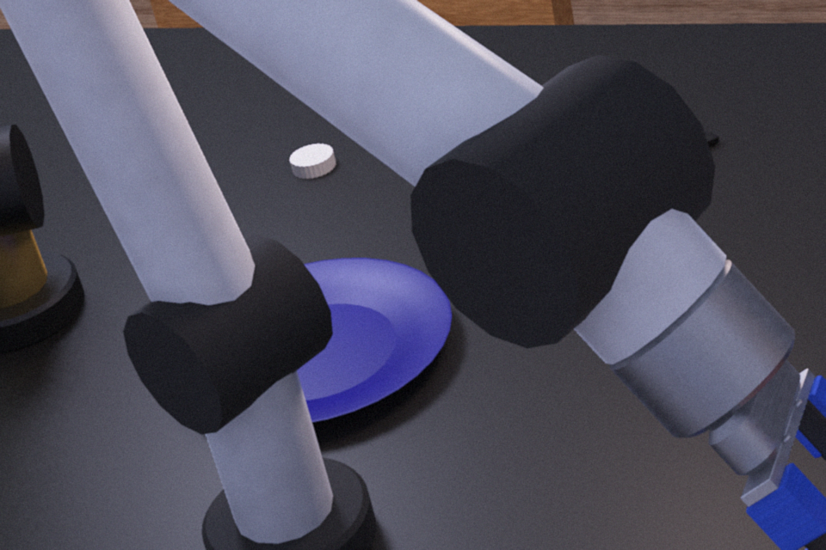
For the point at (539, 72) and the point at (693, 416), whose distance to the camera is larger? Return JSON.
=> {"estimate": "point at (539, 72)"}
Please report the distance between the lens and the point at (289, 548). Measure in feet. Return JSON.
=> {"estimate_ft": 3.7}
Depth of the cap at (312, 161) from the viewer? Measure in feet. Return JSON.
=> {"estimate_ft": 5.4}
depth from camera for the point at (604, 47)
Measure in feet. Return JSON.
=> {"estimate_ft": 5.8}
